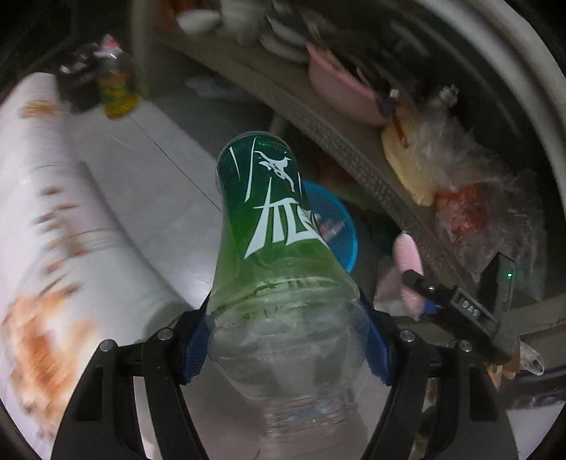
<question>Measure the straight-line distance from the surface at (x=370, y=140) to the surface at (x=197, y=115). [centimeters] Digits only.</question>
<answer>67.2</answer>
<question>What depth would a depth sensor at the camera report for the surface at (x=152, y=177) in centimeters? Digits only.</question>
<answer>58.7</answer>
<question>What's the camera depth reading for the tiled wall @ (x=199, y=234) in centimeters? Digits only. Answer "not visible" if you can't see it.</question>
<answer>not visible</answer>
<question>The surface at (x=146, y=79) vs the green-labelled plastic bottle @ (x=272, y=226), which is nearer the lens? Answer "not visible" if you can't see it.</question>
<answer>green-labelled plastic bottle @ (x=272, y=226)</answer>
